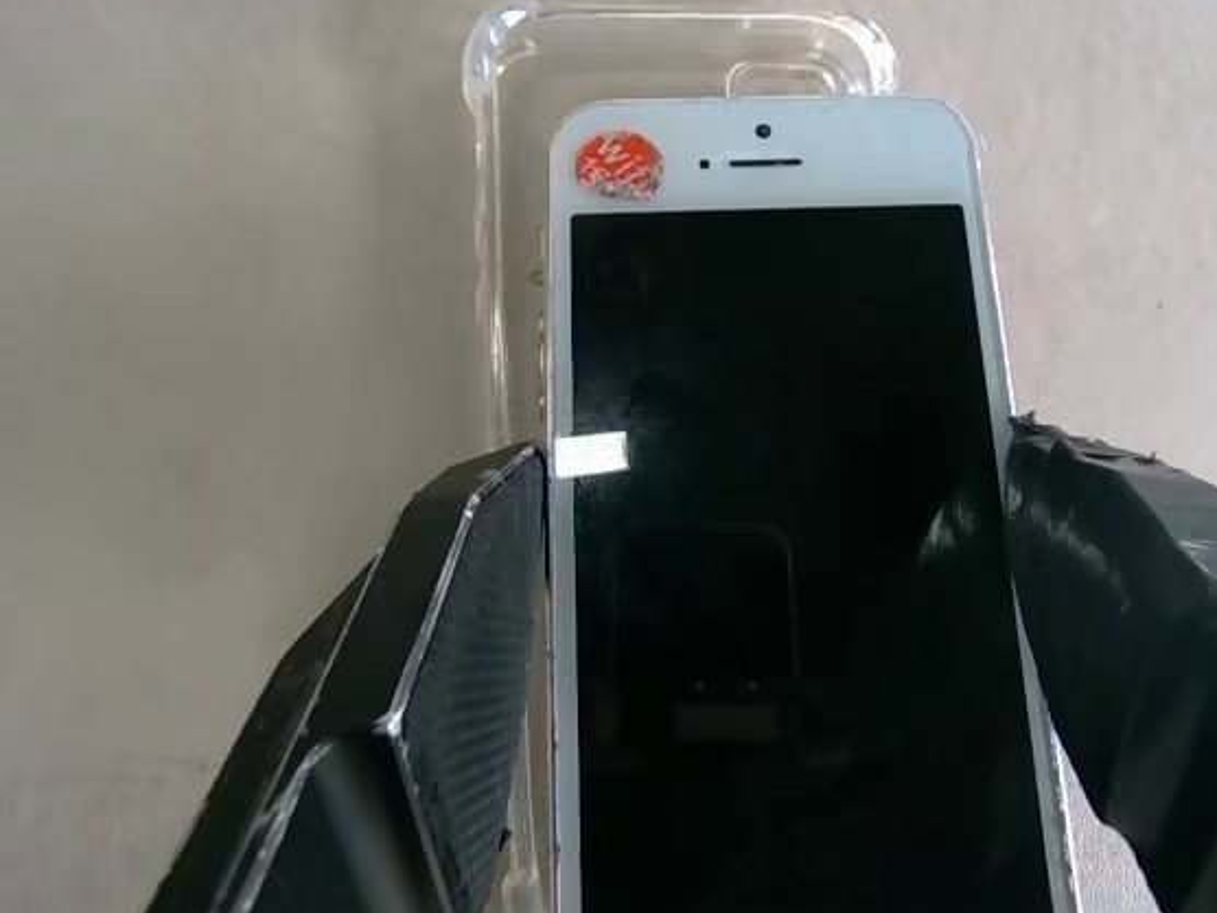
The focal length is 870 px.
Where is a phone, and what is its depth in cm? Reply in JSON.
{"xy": [740, 314], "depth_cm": 10.6}
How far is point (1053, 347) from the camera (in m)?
0.131
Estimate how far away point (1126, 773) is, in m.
0.073
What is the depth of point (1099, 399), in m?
0.130
